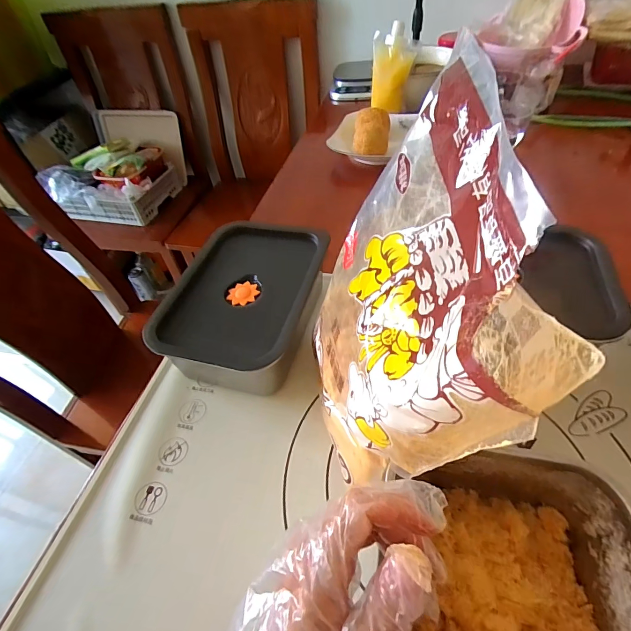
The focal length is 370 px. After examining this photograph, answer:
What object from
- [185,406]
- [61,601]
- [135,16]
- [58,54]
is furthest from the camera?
[58,54]

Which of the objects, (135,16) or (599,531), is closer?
(599,531)

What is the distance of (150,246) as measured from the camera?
1295mm

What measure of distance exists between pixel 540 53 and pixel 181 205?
1.16 meters

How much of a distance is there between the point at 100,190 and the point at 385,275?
1.32 meters

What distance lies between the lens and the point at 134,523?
32.7cm

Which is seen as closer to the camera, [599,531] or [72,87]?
[599,531]

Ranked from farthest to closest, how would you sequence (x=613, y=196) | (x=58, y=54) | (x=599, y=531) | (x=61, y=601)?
(x=58, y=54) > (x=613, y=196) > (x=61, y=601) > (x=599, y=531)

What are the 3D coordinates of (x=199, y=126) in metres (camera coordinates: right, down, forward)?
(-0.432, -0.700, 1.400)

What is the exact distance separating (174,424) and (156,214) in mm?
1101

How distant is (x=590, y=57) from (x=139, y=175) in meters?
1.33

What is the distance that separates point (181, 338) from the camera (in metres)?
0.39

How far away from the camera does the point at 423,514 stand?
172 mm

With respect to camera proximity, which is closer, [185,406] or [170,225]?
[185,406]

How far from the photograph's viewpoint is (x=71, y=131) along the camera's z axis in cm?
146.7

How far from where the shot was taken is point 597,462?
32.3cm

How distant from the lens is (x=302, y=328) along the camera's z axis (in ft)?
1.41

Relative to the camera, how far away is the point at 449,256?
192mm

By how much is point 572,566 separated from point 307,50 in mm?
1336

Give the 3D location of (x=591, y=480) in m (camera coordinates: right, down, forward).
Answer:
(0.187, 0.112, 0.239)

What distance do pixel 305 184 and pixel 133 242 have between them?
31.68 inches

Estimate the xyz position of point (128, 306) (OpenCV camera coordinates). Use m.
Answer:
(-0.514, -0.022, 1.010)

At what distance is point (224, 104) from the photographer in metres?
1.33
